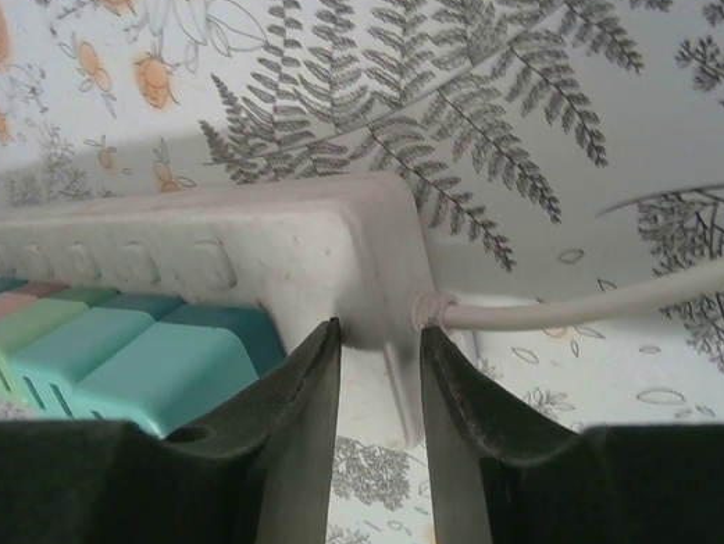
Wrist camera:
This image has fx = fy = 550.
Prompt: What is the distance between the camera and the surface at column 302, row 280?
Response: 0.15 m.

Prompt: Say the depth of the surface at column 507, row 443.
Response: 0.07 m.

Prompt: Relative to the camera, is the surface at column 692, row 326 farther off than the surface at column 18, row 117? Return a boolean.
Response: False

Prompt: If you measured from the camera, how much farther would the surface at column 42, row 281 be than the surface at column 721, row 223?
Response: 0.14 m.

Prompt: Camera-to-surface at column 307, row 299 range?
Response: 0.15 m.

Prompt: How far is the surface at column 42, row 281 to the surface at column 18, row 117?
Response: 0.09 m.

